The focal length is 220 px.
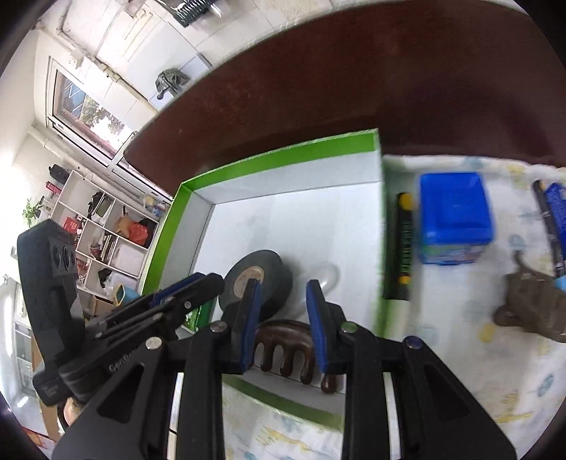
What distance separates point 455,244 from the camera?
4.26 inches

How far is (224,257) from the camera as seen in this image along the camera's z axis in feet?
0.927

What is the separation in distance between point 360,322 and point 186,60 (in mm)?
907

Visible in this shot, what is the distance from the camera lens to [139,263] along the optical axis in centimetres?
188.1

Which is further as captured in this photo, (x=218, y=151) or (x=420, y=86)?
(x=218, y=151)

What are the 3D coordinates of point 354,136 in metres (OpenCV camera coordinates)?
(0.057, -0.079, 0.162)

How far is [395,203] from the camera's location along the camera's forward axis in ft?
0.575

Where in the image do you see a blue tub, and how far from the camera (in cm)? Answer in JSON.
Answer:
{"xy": [455, 216], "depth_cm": 10.9}

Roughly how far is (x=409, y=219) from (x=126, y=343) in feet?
0.713

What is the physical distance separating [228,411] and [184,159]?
34.5 cm

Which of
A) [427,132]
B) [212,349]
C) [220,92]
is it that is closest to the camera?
[212,349]

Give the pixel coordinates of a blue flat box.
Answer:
[557,212]

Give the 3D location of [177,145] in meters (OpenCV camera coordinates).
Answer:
(-0.150, -0.120, 0.260)

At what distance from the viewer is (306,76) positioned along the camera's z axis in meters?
0.136

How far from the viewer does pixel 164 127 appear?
228mm

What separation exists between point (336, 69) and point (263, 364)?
24.5cm

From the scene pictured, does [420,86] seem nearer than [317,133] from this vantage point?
Yes

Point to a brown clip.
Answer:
[534, 304]

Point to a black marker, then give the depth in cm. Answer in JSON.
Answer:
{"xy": [403, 244], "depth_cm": 16.0}

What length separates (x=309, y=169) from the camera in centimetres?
22.0

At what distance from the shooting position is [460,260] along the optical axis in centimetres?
12.8

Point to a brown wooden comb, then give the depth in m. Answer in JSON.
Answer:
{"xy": [287, 347], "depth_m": 0.163}
